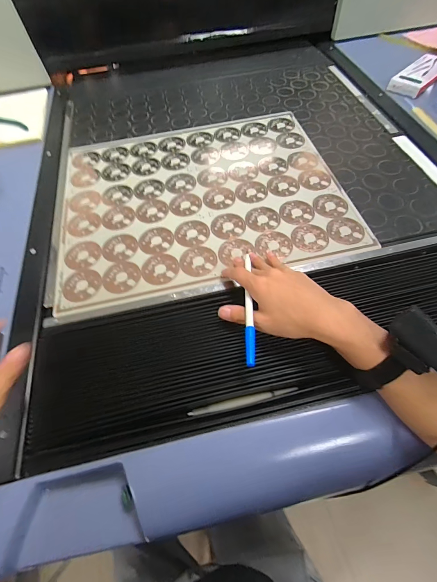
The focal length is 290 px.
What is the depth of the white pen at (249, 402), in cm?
35.5
